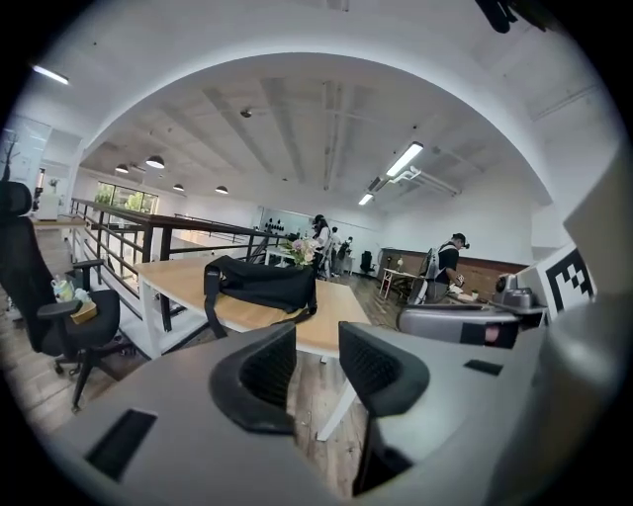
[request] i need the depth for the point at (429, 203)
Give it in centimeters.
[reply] Estimated at 328 centimeters.
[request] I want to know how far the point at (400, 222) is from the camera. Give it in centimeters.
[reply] I'd estimate 460 centimeters.
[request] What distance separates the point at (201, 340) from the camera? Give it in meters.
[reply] Estimated at 1.00 meters.
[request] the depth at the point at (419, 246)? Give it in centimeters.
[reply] Approximately 349 centimeters.
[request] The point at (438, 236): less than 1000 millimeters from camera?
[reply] no
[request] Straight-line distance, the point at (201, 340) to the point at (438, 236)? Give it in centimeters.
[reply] Best guess: 440 centimeters.
